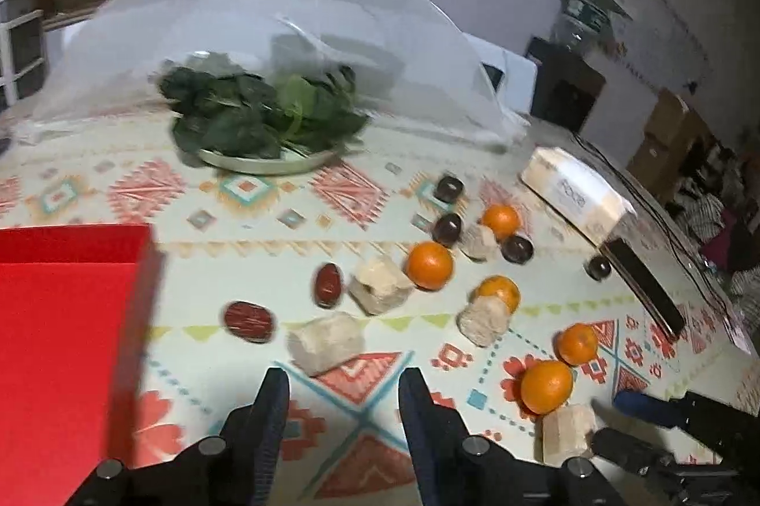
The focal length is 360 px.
[request] Roughly how long would you say the pale chunk is? Answer in m.
[reply] 0.042 m
[request] How wide is the pale chunk, so I know how far to open the claw? Answer in m.
[reply] 0.027 m
[request] Check which of the pale chunk and the patterned table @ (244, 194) is farther from the camera.
[reply] the patterned table
